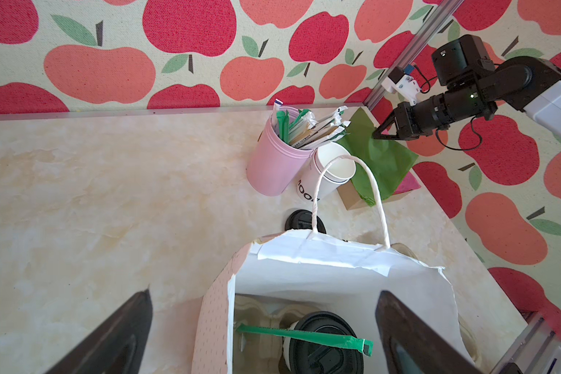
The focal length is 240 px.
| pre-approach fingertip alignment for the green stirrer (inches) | right 1.9, then down 7.6 |
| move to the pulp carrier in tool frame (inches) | left 0.2, then down 11.9, then forward 5.2 |
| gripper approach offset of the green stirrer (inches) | 3.9 |
